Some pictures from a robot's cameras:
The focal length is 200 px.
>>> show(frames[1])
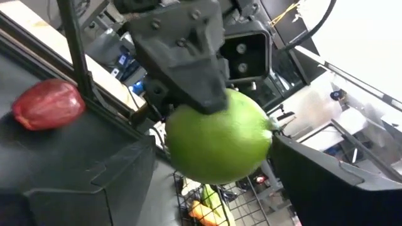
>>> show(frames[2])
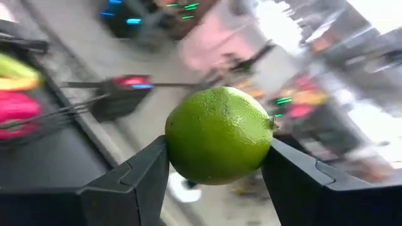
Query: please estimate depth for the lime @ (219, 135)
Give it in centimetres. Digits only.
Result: 8.4
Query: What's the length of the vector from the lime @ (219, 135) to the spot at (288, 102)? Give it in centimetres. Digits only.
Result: 310.2
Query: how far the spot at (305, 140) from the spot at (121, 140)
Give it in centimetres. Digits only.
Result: 229.7
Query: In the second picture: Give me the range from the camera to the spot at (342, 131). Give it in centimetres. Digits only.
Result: 258.1
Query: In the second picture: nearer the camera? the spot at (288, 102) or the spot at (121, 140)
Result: spot at (121, 140)
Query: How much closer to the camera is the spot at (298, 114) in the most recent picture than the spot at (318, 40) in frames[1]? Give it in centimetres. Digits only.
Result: 97.3
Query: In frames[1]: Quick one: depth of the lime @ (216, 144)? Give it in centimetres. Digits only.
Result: 10.5
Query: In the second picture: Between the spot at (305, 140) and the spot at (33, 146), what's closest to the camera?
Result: spot at (33, 146)
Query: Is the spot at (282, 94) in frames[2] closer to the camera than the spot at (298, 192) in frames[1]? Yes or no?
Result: No.
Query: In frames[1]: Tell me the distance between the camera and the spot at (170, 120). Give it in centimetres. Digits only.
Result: 11.7
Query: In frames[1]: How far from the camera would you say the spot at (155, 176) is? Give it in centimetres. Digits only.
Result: 44.3
